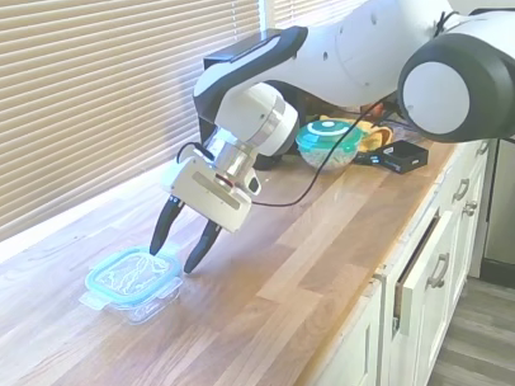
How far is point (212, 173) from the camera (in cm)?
85.0
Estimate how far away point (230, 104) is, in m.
0.749
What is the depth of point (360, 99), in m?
0.631
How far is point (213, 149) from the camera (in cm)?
85.8
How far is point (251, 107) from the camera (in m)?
0.763
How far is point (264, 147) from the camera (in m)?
0.800
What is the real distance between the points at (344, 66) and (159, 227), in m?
0.415
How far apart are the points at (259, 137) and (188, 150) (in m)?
0.122
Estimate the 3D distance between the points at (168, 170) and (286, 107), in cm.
21.5
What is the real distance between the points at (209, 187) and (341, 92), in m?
0.324
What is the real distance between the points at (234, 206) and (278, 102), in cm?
22.2
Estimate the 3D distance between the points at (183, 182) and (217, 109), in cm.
13.6
